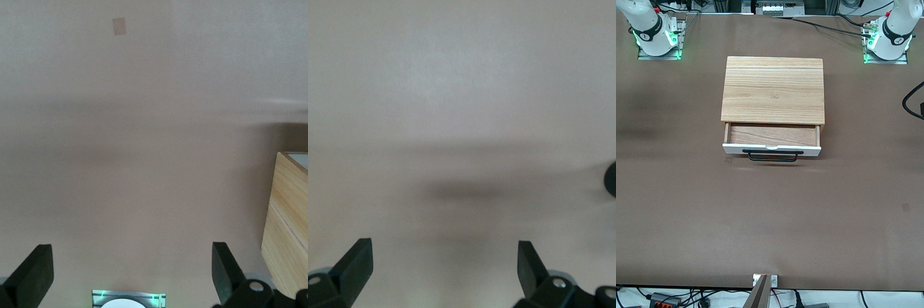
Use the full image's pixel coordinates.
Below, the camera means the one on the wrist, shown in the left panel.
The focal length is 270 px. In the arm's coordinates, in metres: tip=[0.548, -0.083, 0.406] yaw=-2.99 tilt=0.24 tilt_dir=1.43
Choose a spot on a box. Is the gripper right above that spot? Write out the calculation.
Box: at (302, 219)
Spot straight below the gripper: (159, 114)
Gap right in the picture: about 0.245 m
Gap up in the picture: about -0.152 m
Picture right, in the arm's axes = (cos(yaw), sin(yaw)) = (cos(-2.99), sin(-2.99)) = (-0.989, -0.151)
Picture up, in the arm's axes = (-sin(yaw), cos(yaw)) = (0.151, -0.989)
Move = gap right * picture right + gap up * picture up = 0.245 * (-0.989, -0.151) + (-0.152) * (0.151, -0.989) = (-0.265, 0.113) m
Target = tip + move = (0.548, -0.083) + (-0.265, 0.113) = (0.283, 0.030) m
Distance to move = sqrt((-0.265)^2 + 0.113^2) = 0.288 m
Lined up (within 0.02 m)? 0.288 >= 0.02, so no
